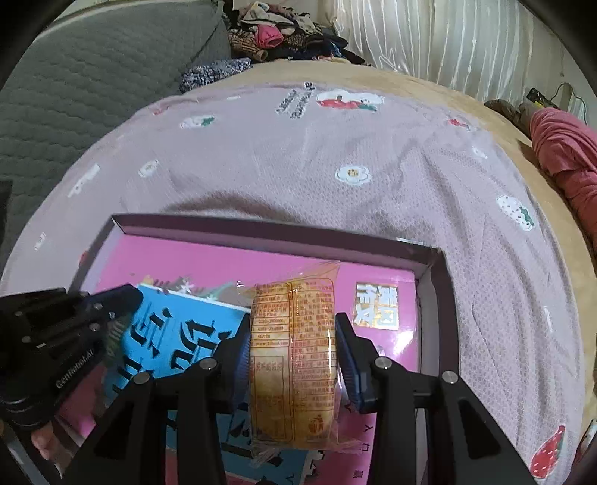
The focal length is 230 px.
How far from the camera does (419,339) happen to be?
13.1cm

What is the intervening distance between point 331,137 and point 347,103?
184mm

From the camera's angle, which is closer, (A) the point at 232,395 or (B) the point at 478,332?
(A) the point at 232,395

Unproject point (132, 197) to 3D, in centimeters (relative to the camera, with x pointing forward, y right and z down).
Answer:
(22.9, -20.8, -8.1)

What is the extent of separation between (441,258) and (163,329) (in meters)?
0.206

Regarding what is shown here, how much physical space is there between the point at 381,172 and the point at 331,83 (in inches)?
20.71

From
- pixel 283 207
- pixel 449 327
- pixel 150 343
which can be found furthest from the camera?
pixel 283 207

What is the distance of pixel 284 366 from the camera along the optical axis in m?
0.089

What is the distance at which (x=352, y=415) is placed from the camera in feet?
0.362

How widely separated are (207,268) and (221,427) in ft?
0.387

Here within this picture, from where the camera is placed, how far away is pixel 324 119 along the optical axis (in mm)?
305

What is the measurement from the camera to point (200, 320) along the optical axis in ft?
0.488

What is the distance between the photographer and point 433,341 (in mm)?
124

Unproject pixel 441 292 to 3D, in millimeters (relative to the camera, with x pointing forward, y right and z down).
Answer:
(130, 97, 21)

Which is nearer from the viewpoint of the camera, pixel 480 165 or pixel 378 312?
pixel 378 312

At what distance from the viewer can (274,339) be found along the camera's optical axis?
0.097m

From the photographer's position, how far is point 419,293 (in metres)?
0.148
